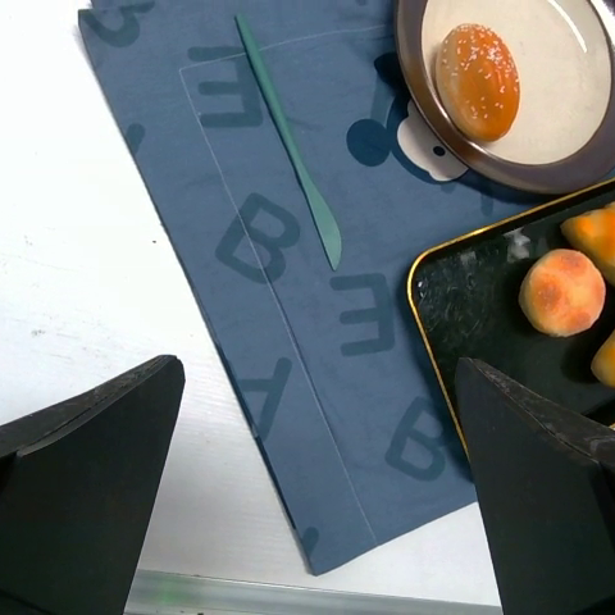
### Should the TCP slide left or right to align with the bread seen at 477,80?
The bread seen at 477,80 lies to the gripper's right.

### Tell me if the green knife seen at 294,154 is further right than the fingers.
nope

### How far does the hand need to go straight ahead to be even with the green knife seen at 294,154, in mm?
In the gripper's forward direction, the gap from the tips to the green knife seen at 294,154 measures 228 mm.

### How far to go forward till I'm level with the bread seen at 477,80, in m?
Measured along the approach axis, the fingertips are short of the bread seen at 477,80 by 0.262 m.

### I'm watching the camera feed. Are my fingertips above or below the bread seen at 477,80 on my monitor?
The fingertips appear below the bread seen at 477,80 in the frame.

